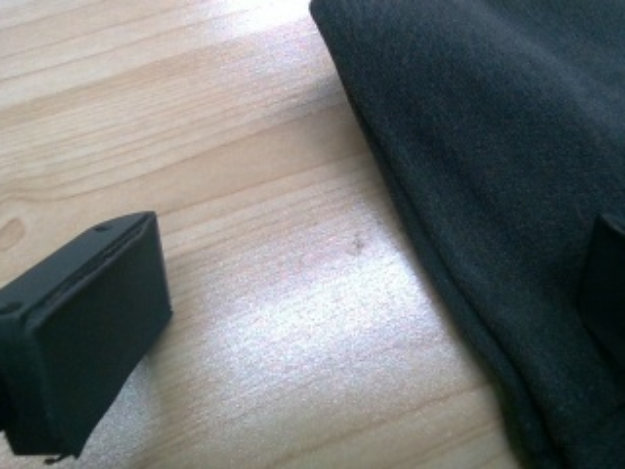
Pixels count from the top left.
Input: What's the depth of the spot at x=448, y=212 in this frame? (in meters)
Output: 0.105
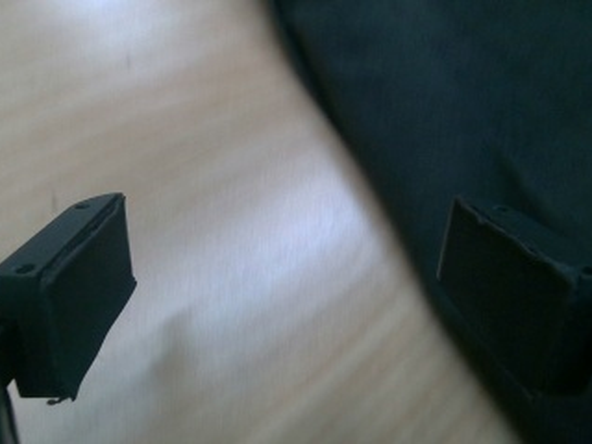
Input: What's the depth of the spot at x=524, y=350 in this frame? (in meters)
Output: 0.079
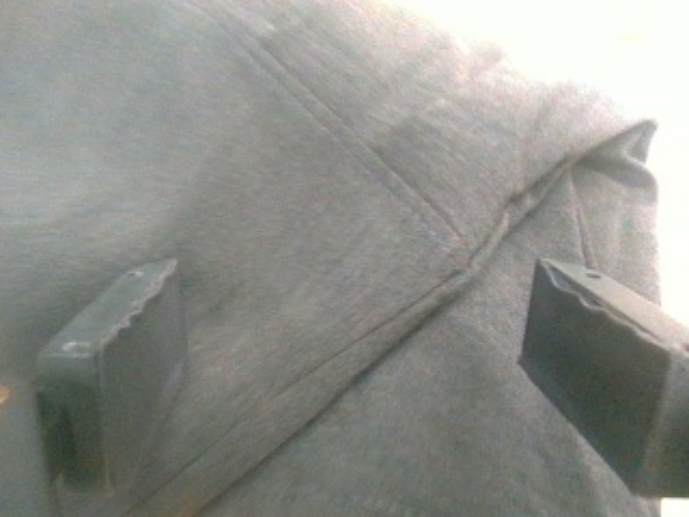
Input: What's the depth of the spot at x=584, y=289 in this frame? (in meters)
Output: 0.082
